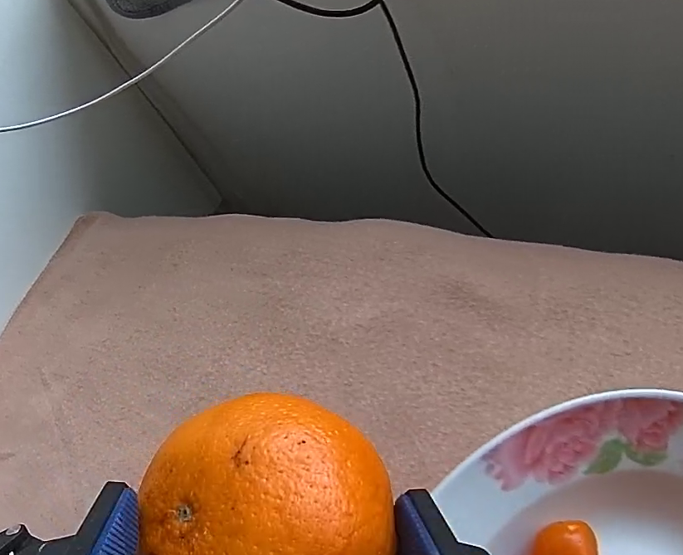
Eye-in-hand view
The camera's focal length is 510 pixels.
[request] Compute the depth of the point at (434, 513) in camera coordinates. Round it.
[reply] Around 10 cm.
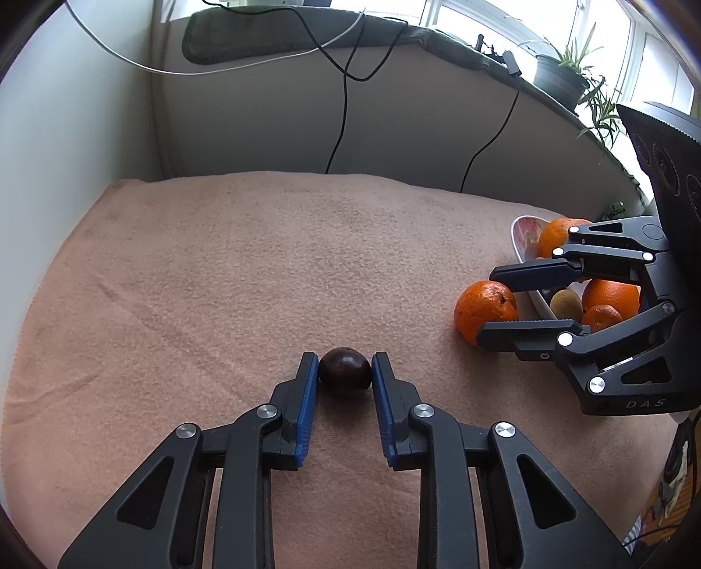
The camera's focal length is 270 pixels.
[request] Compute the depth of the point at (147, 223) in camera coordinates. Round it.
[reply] Around 17 cm.
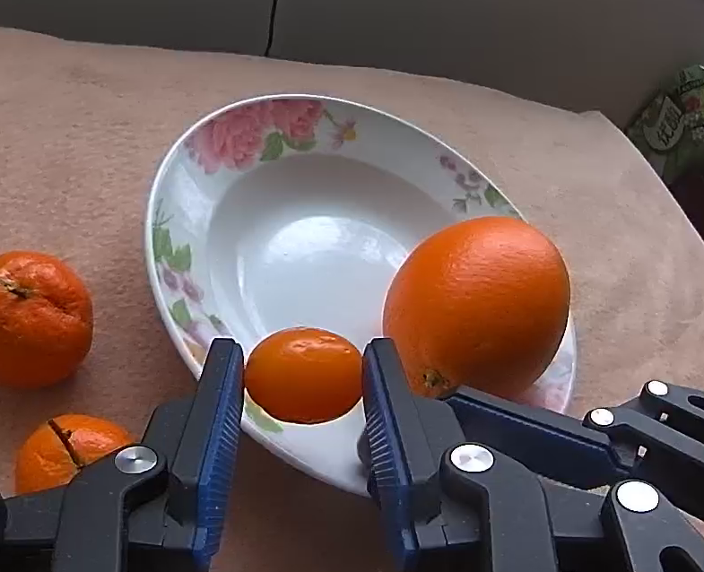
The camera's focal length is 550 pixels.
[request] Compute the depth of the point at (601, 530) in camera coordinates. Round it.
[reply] Around 7 cm.
